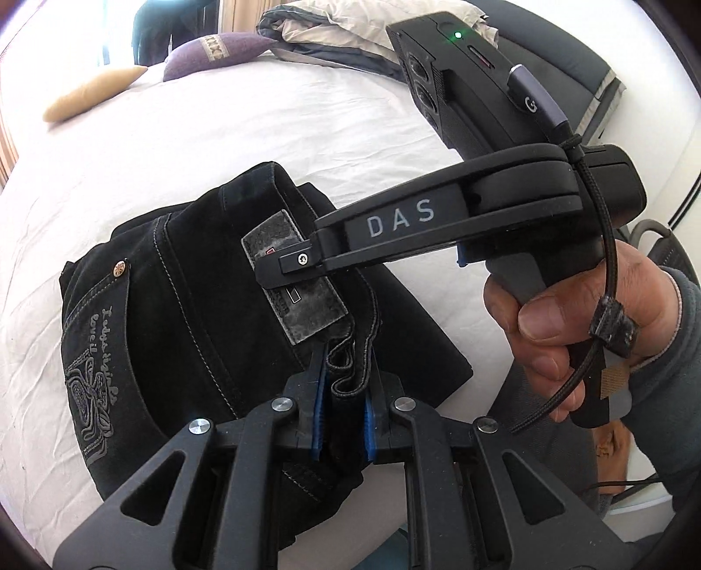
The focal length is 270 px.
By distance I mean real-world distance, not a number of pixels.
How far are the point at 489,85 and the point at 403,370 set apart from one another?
0.18 m

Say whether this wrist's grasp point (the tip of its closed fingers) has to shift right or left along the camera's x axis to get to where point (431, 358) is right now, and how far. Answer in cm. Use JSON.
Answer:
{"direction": "right", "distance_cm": 6.6}

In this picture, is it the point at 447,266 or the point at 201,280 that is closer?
the point at 201,280

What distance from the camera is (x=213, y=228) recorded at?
0.17 m

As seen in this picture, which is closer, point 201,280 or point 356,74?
point 201,280

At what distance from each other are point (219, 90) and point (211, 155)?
1.178ft

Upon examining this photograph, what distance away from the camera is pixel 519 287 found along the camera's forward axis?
102mm

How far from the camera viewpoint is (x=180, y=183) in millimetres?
257

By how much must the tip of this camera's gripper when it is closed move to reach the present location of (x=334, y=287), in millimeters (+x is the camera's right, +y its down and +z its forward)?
(-5, -32, 11)

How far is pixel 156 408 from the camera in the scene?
106 mm

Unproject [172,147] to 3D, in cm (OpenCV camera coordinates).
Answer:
(-24.9, -19.7, 29.9)

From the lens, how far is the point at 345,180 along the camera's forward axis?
31.0 cm

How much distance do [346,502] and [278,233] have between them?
179 millimetres

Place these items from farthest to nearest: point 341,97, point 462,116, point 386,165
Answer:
point 341,97 > point 386,165 > point 462,116

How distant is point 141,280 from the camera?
0.450 ft

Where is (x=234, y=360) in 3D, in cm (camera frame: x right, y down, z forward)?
(-6.0, 4.3, 13.7)

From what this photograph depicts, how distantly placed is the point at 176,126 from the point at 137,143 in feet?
0.25

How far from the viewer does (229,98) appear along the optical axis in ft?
1.42

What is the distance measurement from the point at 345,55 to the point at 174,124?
76.9 centimetres

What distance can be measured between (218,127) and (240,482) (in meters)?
0.46

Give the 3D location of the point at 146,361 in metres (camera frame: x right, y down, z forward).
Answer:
(-0.110, 0.044, 0.118)

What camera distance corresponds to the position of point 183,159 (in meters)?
0.28

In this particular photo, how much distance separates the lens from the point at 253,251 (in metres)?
0.17

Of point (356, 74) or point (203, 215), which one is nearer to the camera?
point (203, 215)

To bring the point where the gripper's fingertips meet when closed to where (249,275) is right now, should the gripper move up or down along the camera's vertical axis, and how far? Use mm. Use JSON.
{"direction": "up", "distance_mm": 40}

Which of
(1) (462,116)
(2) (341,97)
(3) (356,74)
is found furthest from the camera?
(3) (356,74)

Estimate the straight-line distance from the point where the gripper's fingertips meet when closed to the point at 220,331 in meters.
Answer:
0.07
